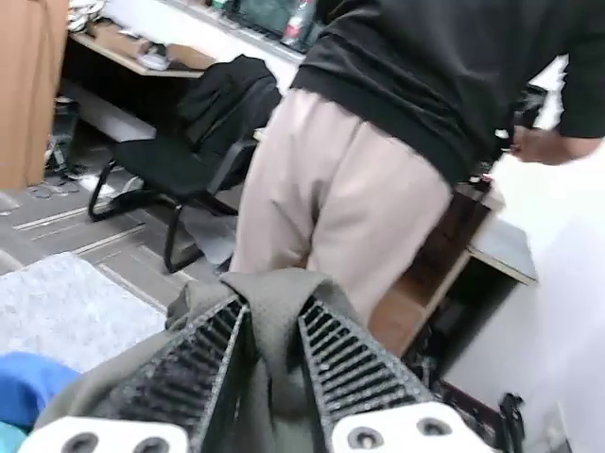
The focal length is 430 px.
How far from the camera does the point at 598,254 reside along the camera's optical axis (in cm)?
129.5

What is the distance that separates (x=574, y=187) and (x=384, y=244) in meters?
1.085

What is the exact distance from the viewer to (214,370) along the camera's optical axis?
0.095 metres

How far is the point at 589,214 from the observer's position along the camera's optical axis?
52.51 inches

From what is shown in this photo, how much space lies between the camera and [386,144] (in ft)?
1.906

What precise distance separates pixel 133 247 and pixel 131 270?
0.481ft

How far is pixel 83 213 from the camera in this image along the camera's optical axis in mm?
1759

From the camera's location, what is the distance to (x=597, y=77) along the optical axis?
570 millimetres

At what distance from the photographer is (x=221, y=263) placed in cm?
172.5

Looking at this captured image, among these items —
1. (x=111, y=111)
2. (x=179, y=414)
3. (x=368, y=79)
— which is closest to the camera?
(x=179, y=414)

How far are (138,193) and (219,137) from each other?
46.8 centimetres

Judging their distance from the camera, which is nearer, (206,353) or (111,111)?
(206,353)

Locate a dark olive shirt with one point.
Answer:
(279, 284)

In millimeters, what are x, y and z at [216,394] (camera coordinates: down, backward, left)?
(35, -88, 15)

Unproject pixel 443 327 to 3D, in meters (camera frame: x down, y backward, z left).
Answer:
(0.368, -1.509, -0.538)

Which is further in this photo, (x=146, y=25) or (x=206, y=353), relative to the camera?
(x=146, y=25)

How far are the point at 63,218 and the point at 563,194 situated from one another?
1.800m

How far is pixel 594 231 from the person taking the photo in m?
1.317
